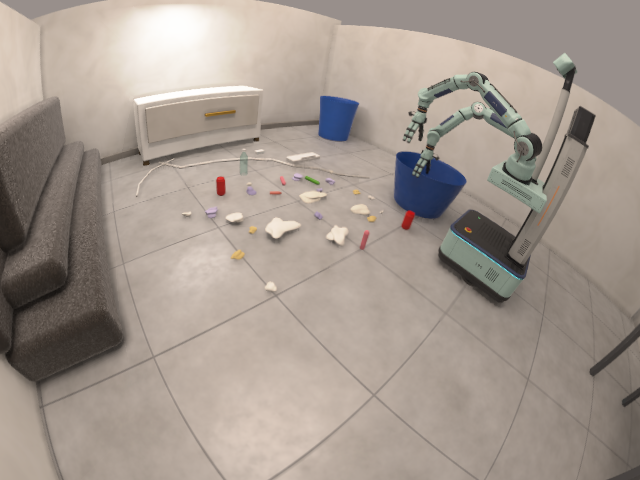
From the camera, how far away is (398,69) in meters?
2.549

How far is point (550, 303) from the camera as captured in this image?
1.325 m

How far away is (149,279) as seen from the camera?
1068mm

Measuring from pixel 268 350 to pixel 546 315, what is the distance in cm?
174.5

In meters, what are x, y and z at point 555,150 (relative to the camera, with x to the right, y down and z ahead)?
(2.211, -0.840, 1.635)

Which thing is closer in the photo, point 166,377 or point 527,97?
point 166,377

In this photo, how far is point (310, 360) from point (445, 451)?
64.1cm

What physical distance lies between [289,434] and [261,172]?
1.904m

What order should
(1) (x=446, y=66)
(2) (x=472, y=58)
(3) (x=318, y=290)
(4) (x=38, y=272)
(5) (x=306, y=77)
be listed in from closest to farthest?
(4) (x=38, y=272), (3) (x=318, y=290), (2) (x=472, y=58), (1) (x=446, y=66), (5) (x=306, y=77)

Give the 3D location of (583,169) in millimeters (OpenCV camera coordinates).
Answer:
(2437, -652, 1461)

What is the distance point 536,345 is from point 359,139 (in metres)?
3.151

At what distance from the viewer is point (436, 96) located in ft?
3.926

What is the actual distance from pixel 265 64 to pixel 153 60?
1.381 metres

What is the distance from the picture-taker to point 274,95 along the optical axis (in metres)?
3.050

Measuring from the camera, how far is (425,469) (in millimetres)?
597

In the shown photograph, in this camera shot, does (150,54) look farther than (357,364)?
Yes

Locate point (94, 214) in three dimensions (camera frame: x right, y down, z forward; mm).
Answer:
(-1251, -141, 1062)

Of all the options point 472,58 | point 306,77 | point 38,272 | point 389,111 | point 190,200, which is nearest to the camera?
point 38,272

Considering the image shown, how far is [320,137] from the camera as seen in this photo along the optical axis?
316.6 cm

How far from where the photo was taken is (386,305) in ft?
3.899

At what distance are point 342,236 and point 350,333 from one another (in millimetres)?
623

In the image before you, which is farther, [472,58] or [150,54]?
[472,58]

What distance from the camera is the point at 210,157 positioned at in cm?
225.0
